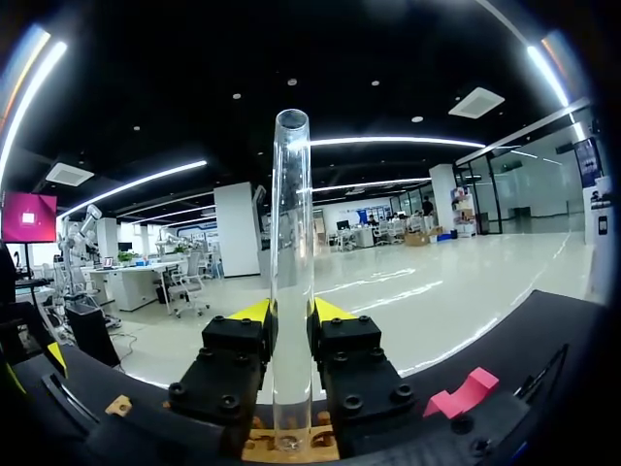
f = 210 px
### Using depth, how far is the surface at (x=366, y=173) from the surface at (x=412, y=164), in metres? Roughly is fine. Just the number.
1.48

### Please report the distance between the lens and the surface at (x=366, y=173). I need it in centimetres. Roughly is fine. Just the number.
537

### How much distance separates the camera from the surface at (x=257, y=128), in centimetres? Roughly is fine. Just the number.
297

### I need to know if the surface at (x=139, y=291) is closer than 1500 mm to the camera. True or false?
False.

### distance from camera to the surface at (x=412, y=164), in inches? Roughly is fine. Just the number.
200

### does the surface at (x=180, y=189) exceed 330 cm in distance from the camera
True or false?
True.

